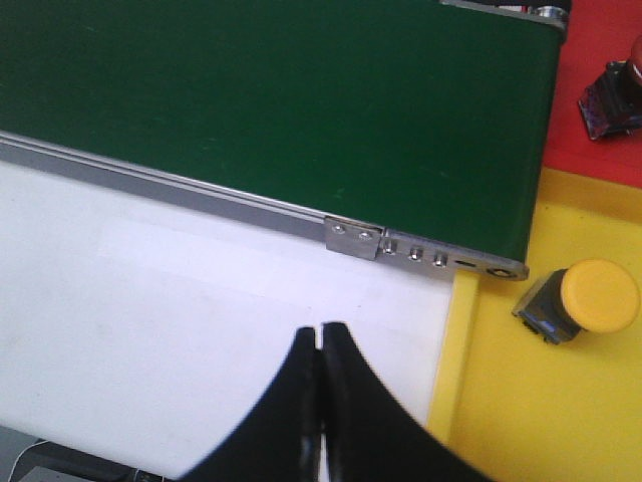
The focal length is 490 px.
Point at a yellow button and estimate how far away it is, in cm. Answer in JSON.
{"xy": [600, 293], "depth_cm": 25.2}
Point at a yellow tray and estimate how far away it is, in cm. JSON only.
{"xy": [529, 409], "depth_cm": 30.5}
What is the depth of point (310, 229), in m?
0.308
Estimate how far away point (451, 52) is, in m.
0.302
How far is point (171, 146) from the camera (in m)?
0.291
